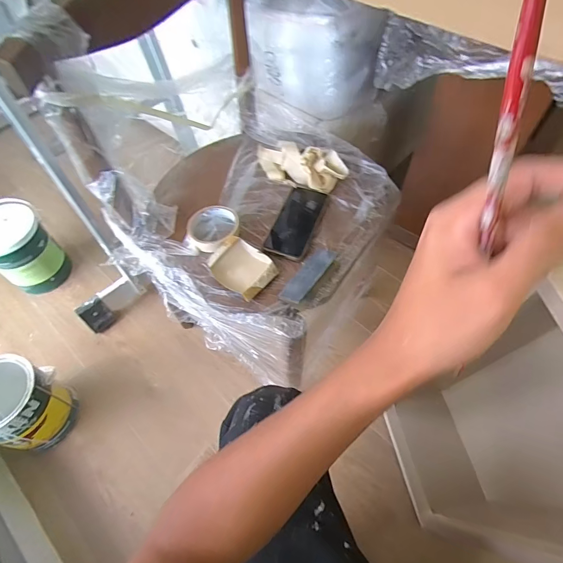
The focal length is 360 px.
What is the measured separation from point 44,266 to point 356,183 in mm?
918

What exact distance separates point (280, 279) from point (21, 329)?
2.932 ft

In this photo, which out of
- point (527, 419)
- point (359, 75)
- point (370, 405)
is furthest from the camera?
point (359, 75)

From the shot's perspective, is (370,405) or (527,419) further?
(527,419)

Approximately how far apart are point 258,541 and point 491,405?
55.1cm

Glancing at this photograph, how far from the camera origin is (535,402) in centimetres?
54.7

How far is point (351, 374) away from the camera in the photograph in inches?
9.31

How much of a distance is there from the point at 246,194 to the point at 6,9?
1.508 metres

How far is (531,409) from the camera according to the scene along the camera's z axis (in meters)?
0.558

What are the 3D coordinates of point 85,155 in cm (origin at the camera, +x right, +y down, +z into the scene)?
(-28.3, -18.2, 52.0)

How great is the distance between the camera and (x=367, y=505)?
81.4 centimetres

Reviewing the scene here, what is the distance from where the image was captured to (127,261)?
616 mm

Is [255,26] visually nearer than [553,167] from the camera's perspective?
No

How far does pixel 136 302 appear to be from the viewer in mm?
1065

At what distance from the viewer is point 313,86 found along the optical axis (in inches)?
33.06

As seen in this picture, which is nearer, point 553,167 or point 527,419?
point 553,167

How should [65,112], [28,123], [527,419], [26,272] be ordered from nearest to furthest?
1. [65,112]
2. [527,419]
3. [28,123]
4. [26,272]

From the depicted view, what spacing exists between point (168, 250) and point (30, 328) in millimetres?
733

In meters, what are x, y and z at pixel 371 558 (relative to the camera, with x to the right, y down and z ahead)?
(0.196, 0.606, 0.786)

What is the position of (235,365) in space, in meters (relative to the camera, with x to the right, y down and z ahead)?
(-0.124, 0.224, 0.965)

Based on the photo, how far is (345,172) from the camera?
26.60 inches

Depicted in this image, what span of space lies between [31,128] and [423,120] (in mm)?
899

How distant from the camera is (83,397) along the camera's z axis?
936 mm
